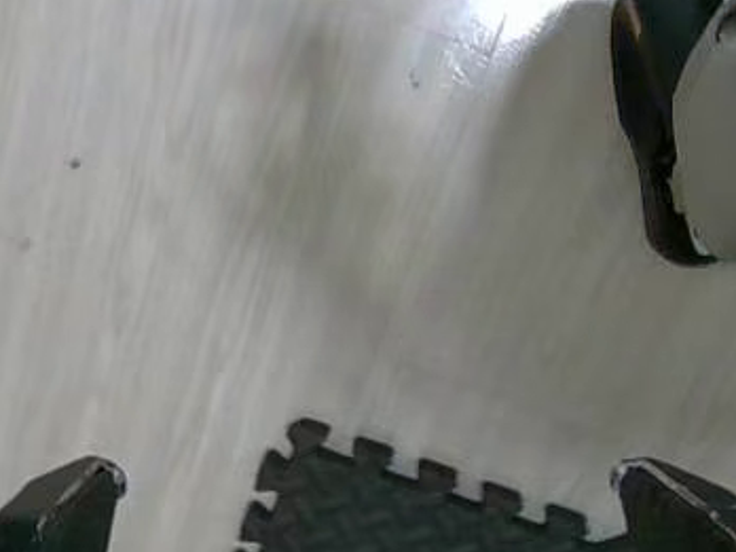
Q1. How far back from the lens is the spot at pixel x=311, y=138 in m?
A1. I'd estimate 0.586 metres.

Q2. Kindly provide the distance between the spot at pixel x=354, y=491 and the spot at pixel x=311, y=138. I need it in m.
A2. Approximately 0.254 metres.

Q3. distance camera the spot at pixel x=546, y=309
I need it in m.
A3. Roughly 0.600 metres.

